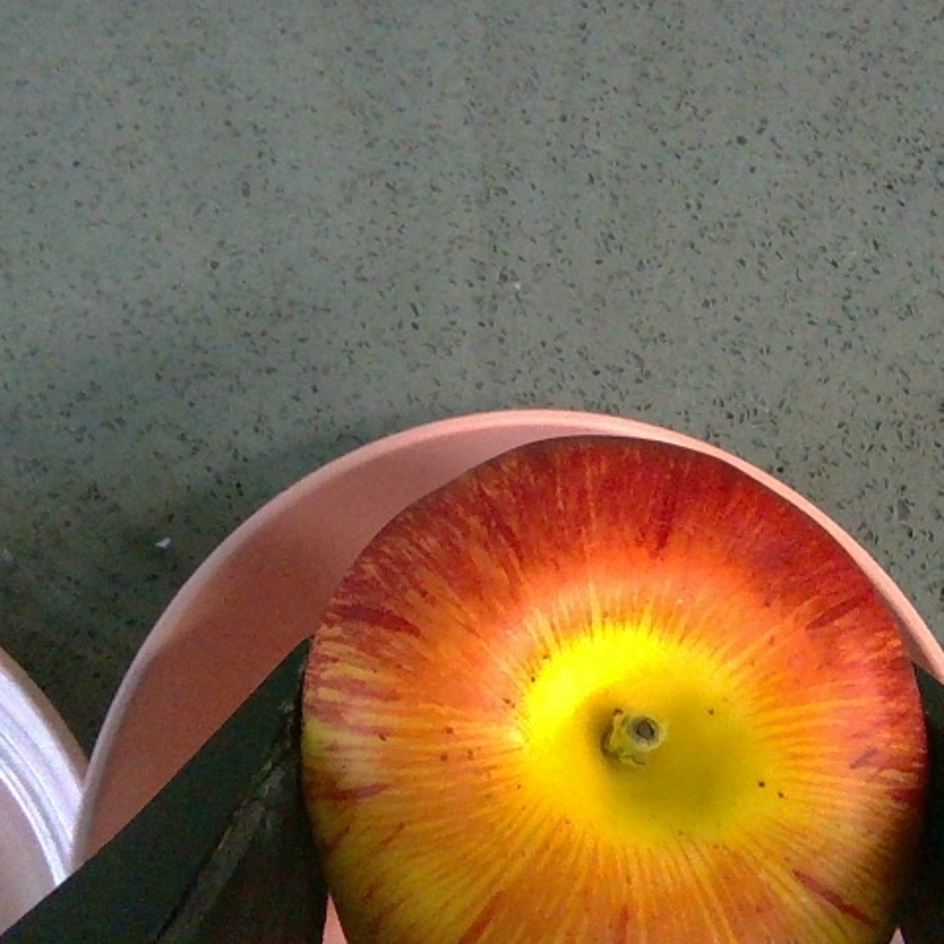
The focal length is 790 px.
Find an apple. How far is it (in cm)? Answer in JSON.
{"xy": [610, 697], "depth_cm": 7.5}
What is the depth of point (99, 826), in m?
0.109
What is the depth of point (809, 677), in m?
0.074
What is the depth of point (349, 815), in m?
0.072
